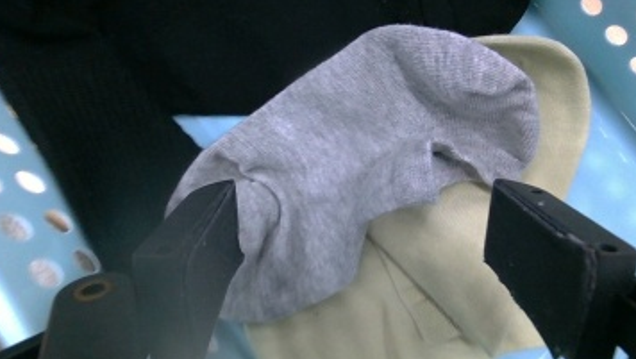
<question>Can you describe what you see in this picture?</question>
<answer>A grey sock lies on beige and black fabric in a light blue basket with round holes, with two dark gripper fingers on either side.</answer>
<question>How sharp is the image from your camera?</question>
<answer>Slightly soft and grainy</answer>
<question>The grey knitted sock at pixel <370, 156> — depth? (Unit: centimetres) Roughly is fine.</question>
<answer>15</answer>
<question>What's the depth of point <179, 116> in this frame? (Unit: centimetres) Roughly is fine.</question>
<answer>17</answer>
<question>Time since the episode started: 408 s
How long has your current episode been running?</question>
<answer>408 s</answer>
<question>how far between point <209, 86> and the grey knitted sock at pixel <370, 156>
(Unit: centimetres) Roughly is fine.</question>
<answer>8</answer>
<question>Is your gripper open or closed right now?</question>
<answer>Open</answer>
